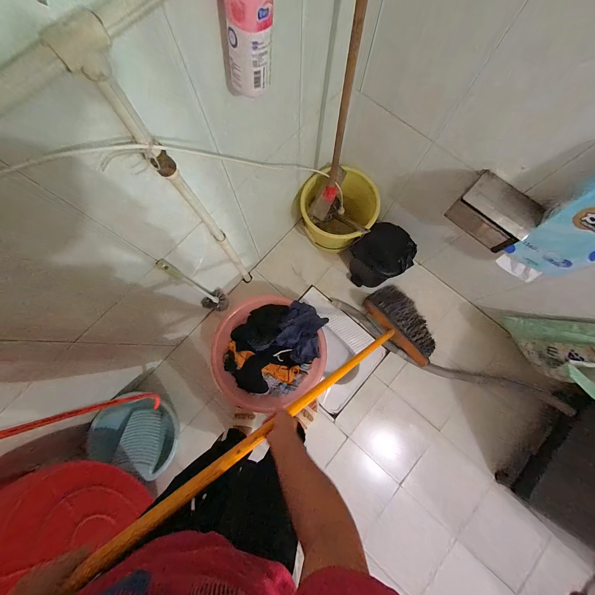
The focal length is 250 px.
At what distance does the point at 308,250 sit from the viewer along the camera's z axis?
4.533ft

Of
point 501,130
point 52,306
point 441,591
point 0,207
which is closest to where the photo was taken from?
point 0,207

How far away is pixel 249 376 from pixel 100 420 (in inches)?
26.18

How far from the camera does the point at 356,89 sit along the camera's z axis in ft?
2.856

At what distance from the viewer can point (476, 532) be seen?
1.164m

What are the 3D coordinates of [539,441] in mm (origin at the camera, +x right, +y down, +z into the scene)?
(1121, 666, 1168)

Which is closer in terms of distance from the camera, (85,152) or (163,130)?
(85,152)

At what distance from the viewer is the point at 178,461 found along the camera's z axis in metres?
1.120

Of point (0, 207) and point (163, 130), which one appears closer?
point (0, 207)

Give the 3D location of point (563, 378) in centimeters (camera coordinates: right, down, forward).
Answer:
(109.9, 33.5, 104.3)

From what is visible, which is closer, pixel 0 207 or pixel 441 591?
pixel 0 207

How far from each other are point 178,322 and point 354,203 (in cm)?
102.4

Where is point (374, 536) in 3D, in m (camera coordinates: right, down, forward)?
(0.351, 1.088, 1.149)

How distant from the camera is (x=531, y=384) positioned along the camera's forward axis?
1.166m

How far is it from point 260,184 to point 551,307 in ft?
4.057

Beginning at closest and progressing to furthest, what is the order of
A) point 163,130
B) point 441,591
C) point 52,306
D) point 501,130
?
point 163,130
point 52,306
point 501,130
point 441,591

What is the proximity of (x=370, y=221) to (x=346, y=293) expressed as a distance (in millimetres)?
423

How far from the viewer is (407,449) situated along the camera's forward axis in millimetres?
1250

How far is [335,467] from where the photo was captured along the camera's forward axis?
118.1 centimetres

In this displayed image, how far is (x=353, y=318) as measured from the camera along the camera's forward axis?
1323mm

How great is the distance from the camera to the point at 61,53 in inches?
11.46

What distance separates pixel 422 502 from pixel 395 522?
0.530 feet

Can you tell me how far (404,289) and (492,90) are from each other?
89.9 centimetres
